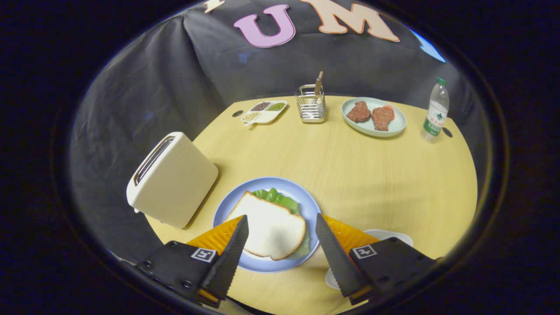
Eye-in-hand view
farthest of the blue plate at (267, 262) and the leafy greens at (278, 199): The leafy greens.
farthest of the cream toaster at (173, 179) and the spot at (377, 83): The spot at (377, 83).
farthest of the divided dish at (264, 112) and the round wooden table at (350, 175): The divided dish.
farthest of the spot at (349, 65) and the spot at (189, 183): The spot at (349, 65).
